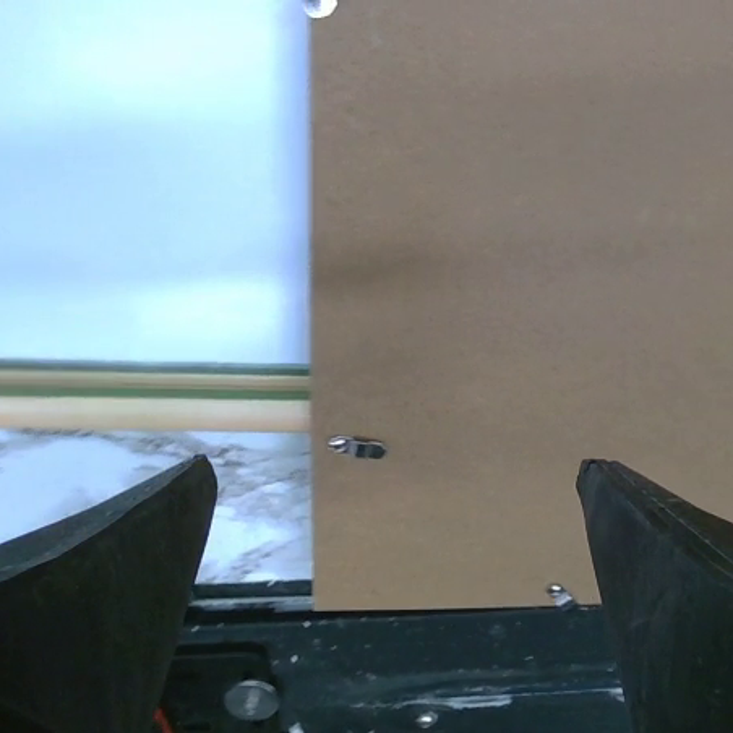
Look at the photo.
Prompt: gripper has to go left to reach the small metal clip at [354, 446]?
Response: yes

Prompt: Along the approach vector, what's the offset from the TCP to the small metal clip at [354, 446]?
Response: 87mm

